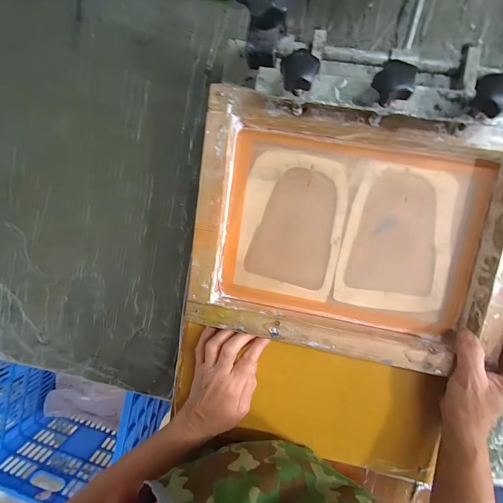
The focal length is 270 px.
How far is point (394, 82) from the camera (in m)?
0.219
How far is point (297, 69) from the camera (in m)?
0.228
